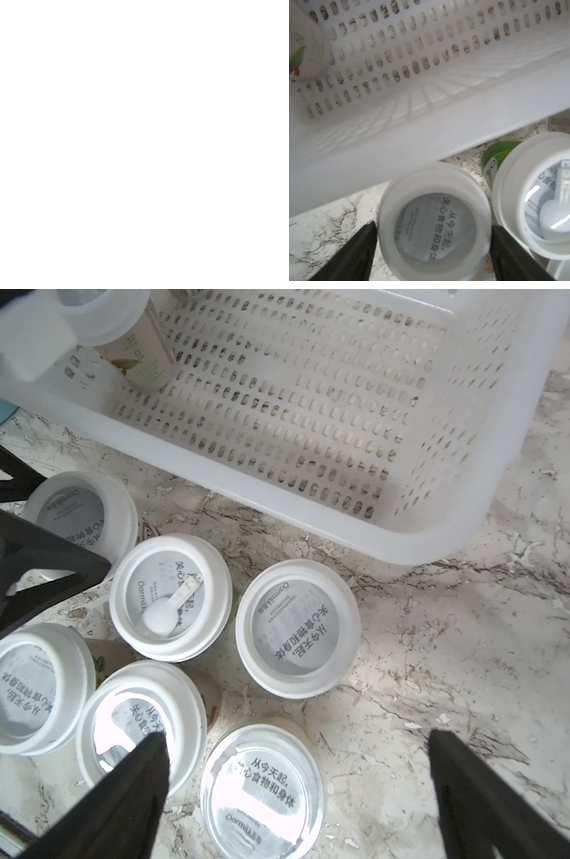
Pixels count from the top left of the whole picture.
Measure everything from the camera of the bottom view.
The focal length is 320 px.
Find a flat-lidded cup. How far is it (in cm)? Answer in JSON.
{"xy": [262, 792], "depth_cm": 17.7}
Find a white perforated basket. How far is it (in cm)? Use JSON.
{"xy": [474, 485], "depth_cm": 14.6}
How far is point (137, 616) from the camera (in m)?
0.185
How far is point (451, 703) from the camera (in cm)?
22.8
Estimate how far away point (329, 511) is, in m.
0.153
